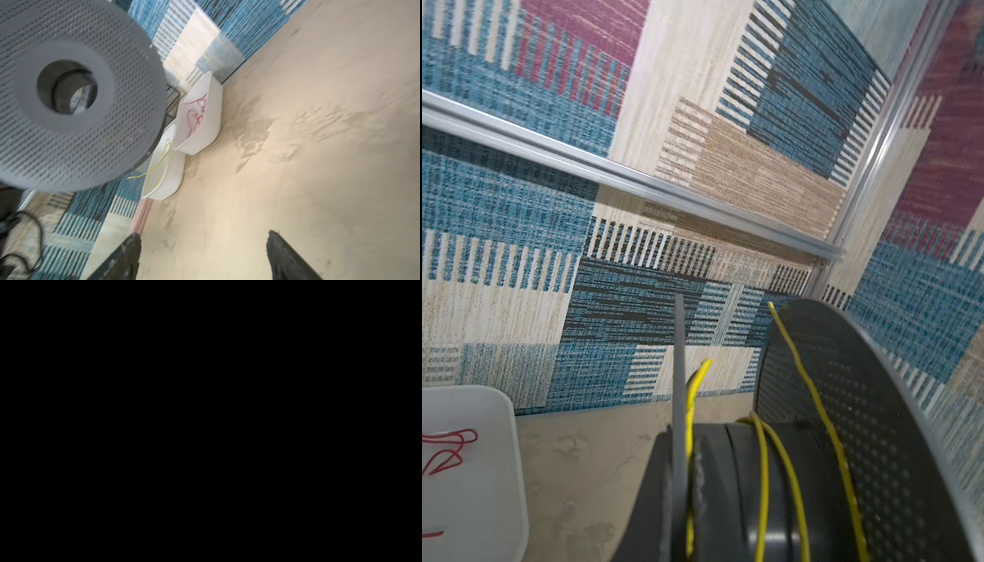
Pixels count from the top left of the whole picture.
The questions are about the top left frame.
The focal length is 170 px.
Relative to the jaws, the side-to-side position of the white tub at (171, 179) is 84 millimetres left.
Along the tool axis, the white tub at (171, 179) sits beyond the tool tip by 321 millimetres.
